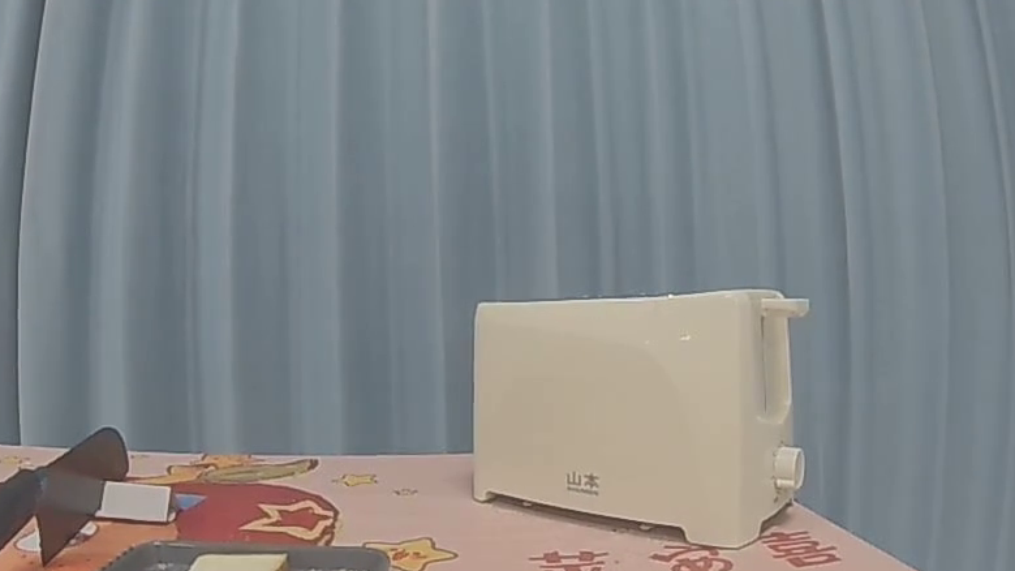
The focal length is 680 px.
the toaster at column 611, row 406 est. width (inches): 6
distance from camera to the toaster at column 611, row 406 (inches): 18
